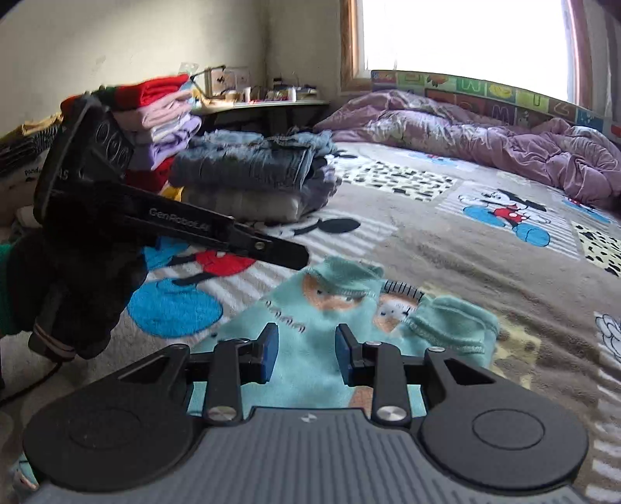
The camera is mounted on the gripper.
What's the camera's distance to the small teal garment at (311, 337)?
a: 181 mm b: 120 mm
a
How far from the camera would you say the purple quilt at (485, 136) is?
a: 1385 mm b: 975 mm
b
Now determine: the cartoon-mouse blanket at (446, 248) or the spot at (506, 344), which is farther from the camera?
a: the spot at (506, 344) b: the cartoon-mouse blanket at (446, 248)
b
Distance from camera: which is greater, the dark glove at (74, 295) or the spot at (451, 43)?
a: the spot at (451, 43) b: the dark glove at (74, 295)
a
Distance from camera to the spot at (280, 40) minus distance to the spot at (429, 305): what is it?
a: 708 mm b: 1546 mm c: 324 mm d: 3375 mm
b
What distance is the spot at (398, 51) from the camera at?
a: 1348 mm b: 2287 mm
a
